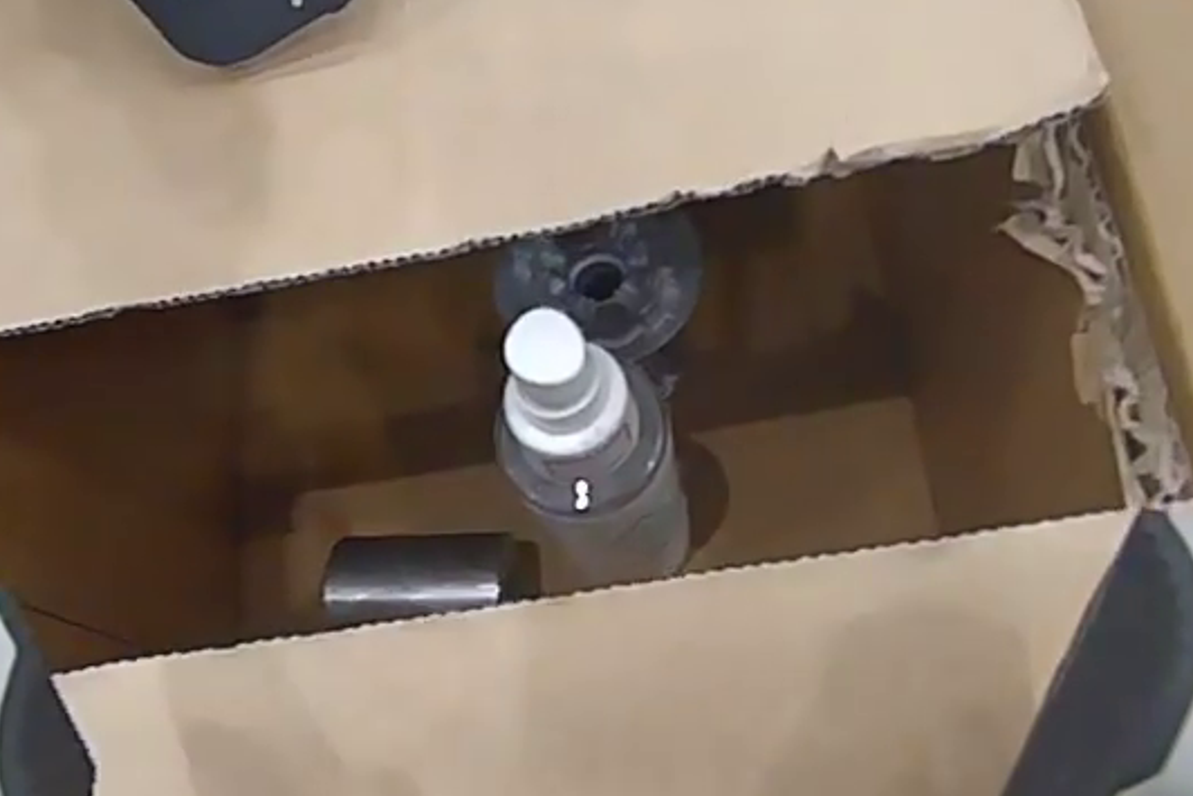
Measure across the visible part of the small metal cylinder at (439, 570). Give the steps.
Actual span ≈ 6.2 cm
Endpoints: (322, 584), (538, 560)
Span in the image = sqrt((538 - 322)^2 + (584 - 560)^2) = 217 px
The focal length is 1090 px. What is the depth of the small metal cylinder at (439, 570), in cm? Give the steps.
Depth = focal length * actual span / span in the image = 1090 * 6.2 / 217 = 31.1 cm
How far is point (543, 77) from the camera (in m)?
0.195
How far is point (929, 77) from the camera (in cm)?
17.9
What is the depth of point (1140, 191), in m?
0.167
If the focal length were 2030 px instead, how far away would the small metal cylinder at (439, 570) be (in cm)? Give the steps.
Depth = focal length * actual span / span in the image = 2030 * 6.2 / 217 = 58.0 cm
